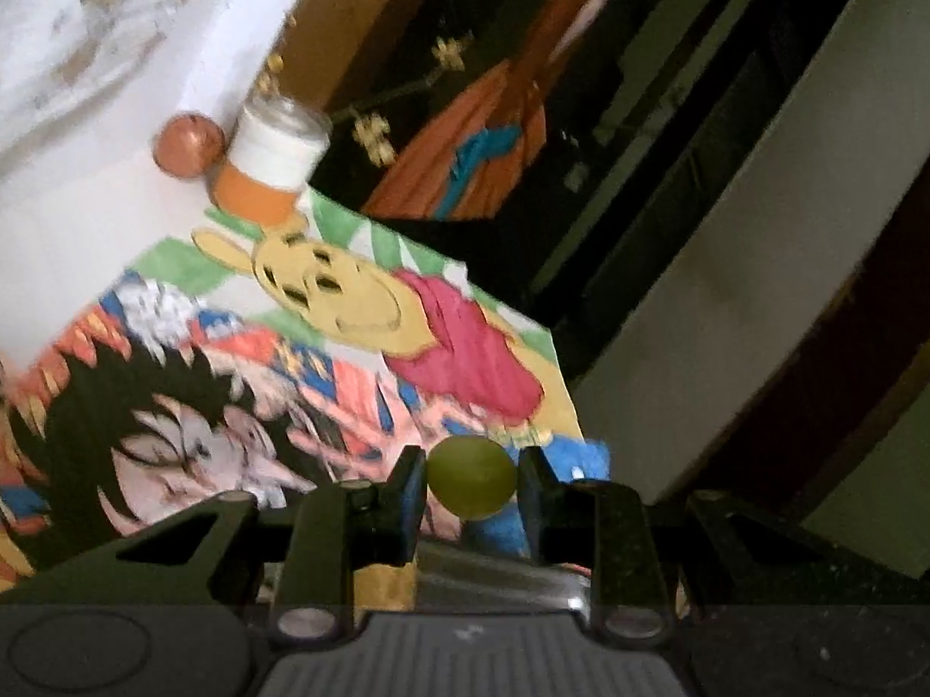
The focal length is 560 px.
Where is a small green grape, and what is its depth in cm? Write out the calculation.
Position in the image: (471, 475)
Endpoints: (439, 501), (503, 449)
Apparent span = sqrt((503 - 439)^2 + (501 - 449)^2) = 82 px
Real span: about 2.4 cm
Depth = focal length * real span / apparent span = 560 * 2.4 / 82 = 16.4 cm
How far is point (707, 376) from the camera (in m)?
1.21
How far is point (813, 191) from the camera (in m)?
1.12
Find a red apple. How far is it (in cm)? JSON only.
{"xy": [187, 144], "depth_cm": 43.4}
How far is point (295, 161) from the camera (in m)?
0.44
